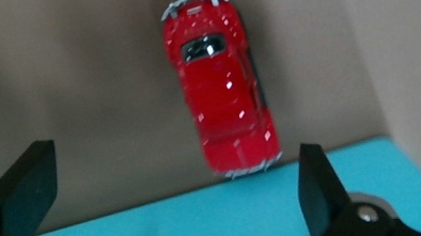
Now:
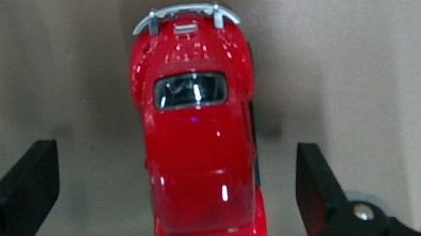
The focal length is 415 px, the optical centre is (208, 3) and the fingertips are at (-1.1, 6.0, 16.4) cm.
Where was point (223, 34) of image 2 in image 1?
[219, 9]
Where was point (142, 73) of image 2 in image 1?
[172, 44]
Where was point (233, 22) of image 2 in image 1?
[225, 0]
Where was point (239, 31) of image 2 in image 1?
[230, 5]
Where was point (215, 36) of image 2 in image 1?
[214, 12]
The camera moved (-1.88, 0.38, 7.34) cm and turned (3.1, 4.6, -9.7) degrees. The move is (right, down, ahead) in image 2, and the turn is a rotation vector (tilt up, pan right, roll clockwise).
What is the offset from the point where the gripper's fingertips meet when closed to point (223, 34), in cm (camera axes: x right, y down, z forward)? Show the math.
In image 1: (219, 9)
Lens distortion: small
With the camera's turn undone = (219, 9) rotated by (-3.1, -4.6, 9.7) degrees = (183, 30)
Shift in x = 183 - 223 = -40 px
Pixels from centre = 183 - 208 = -25 px
Depth = (focal length · move right - pixels from centre · move ahead) / shift = (415 · (-1.88) - (-25) · 7.34) / (-40) = (-780.2 - (-183.5)) / (-40) = -596.7 / (-40) = 14.9 cm
Right of the camera = (x - centre x) · depth / focal length = (223 - 208) · 14.9 / 415 = 0.5 cm
Down from the camera = (y - centre y) · depth / focal length = (34 - 3) · 14.9 / 415 = 1.1 cm
Offset = (right, down, depth) - fingertips = (0.5, 1.1, 14.9) - (-1.1, 6.0, 16.4) = (1.6, -4.9, -1.5) cm
Between the fingers? no
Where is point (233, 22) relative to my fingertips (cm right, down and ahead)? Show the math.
In image 1: (225, 0)
Lens distortion: small
With the camera's turn undone = (225, 0) rotated by (-3.1, -4.6, 9.7) degrees = (190, 22)
Shift in x = 190 - 233 = -43 px
Pixels from centre = 190 - 208 = -18 px
Depth = (focal length · move right - pixels from centre · move ahead) / shift = (415 · (-1.88) - (-18) · 7.34) / (-43) = (-780.2 - (-132.12)) / (-43) = -648.08 / (-43) = 15.1 cm
Right of the camera = (x - centre x) · depth / focal length = (233 - 208) · 15.1 / 415 = 0.9 cm
Down from the camera = (y - centre y) · depth / focal length = (22 - 3) · 15.1 / 415 = 0.7 cm
Offset = (right, down, depth) - fingertips = (0.9, 0.7, 15.1) - (-1.1, 6.0, 16.4) = (2.0, -5.3, -1.3) cm
Between the fingers? no
